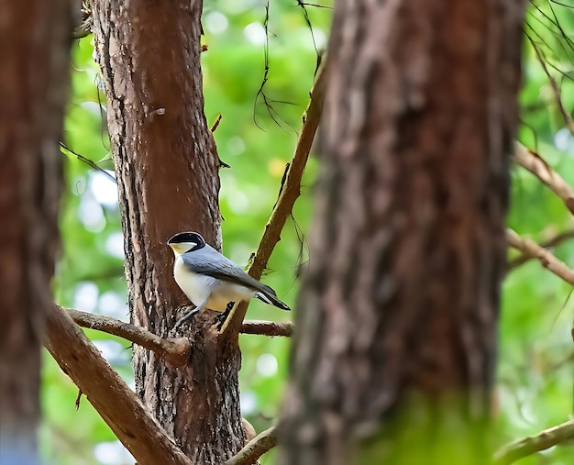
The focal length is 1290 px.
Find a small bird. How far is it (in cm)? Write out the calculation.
Location: (213, 277)
Opposite edges: (168, 244), (290, 309)
Span in the image = √((290 − 168)² + (309 − 244)²) = 138 px
Actual span ≈ 12.8 cm
Depth = focal length × actual span / span in the image = 1290 × 12.8 / 138 = 119.7 cm
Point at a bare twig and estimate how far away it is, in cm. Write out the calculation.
Location: (284, 195)
Opposite edges: (232, 333), (325, 60)
Span in the image = √((325 − 232)² + (333 − 60)²) = 288 px
Actual span ≈ 24.8 cm
Depth = focal length × actual span / span in the image = 1290 × 24.8 / 288 = 111.1 cm
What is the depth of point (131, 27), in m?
1.196
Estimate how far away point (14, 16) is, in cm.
66.5
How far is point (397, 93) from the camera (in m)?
0.686
